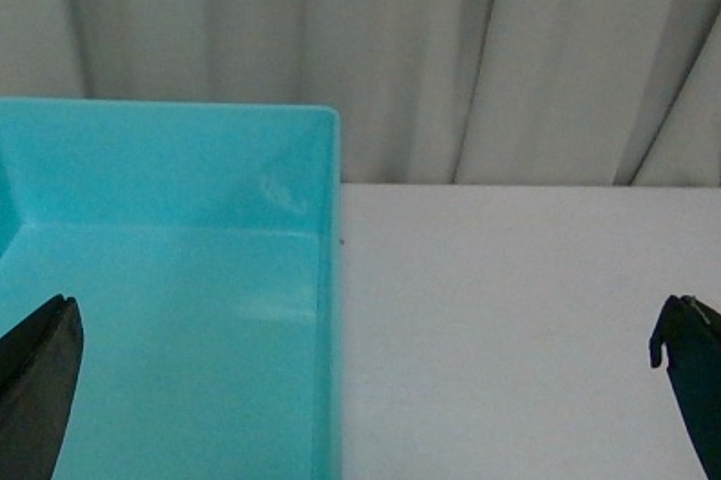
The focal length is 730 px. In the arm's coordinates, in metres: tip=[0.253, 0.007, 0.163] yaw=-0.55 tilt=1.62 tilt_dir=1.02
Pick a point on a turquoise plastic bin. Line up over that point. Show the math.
Turquoise plastic bin: at (183, 220)
Spot straight below the gripper: below the picture
Error right in the picture ~ -0.083 m
Error up in the picture ~ 0.362 m
Picture right, in the arm's axes = (cos(yaw), sin(yaw)) = (cos(-0.55), sin(-0.55)) = (0.853, -0.523)
Picture up, in the arm's axes = (-sin(yaw), cos(yaw)) = (0.523, 0.853)
Move = error right * picture right + error up * picture up = -0.083 * (0.853, -0.523) + 0.362 * (0.523, 0.853) = (0.119, 0.352) m
Goal = tip + move = (0.253, 0.007) + (0.119, 0.352) = (0.372, 0.359) m
Distance to move = sqrt(0.119**2 + 0.352**2) = 0.372 m
Lined up before moving (within 0.02 m)? 0.372 >= 0.02, so no
